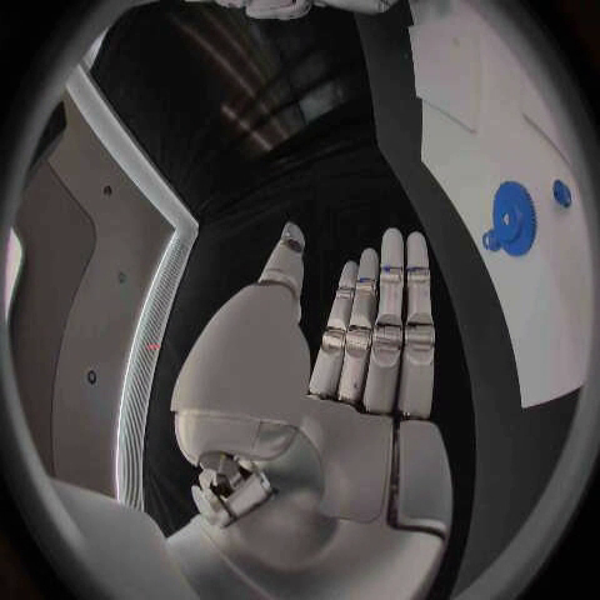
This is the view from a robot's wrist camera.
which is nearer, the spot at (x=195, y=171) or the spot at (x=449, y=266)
the spot at (x=449, y=266)
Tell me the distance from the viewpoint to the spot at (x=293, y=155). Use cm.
approx. 108 cm
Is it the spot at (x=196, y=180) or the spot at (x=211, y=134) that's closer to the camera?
the spot at (x=211, y=134)
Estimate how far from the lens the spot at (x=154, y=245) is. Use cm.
approx. 141 cm
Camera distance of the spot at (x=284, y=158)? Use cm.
approx. 110 cm
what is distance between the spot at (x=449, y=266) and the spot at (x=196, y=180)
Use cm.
approx. 190 cm
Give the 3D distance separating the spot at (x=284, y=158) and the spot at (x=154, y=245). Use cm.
approx. 156 cm
